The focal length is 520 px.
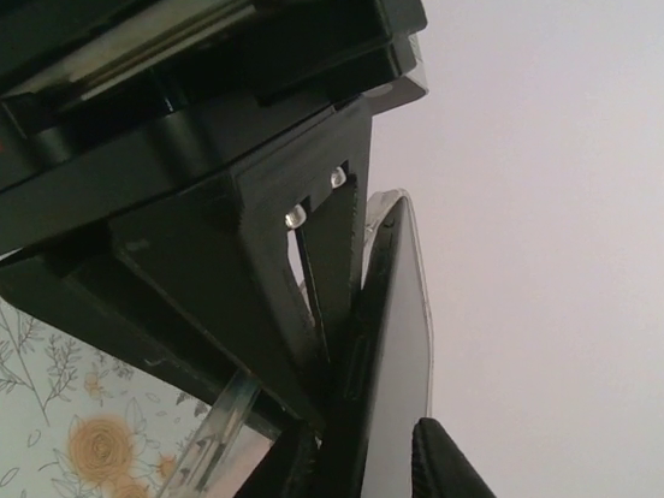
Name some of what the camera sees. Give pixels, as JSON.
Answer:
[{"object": "phone", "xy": [395, 359]}]

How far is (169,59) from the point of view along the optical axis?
0.069 m

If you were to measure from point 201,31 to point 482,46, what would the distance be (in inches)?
18.73

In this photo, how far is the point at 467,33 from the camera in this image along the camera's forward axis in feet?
1.602

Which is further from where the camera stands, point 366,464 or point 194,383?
point 194,383

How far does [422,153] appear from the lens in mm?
510

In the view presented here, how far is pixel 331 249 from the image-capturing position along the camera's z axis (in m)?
0.121

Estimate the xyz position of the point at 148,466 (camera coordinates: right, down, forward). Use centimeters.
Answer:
(-12.6, 15.0, 35.7)

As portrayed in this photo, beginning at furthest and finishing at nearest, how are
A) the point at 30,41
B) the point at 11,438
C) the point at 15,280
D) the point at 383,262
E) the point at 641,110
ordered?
the point at 641,110 > the point at 11,438 > the point at 383,262 > the point at 15,280 > the point at 30,41

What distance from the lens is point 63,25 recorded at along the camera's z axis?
0.065 meters

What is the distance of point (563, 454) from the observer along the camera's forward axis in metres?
0.457

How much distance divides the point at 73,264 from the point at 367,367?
0.187 ft

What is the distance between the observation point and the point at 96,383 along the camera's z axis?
1.171 feet

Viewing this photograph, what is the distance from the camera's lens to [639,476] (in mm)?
429

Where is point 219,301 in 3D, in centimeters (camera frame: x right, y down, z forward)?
(-1.8, 0.8, 8.3)

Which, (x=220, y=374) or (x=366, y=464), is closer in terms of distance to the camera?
(x=366, y=464)

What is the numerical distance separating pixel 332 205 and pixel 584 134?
406mm
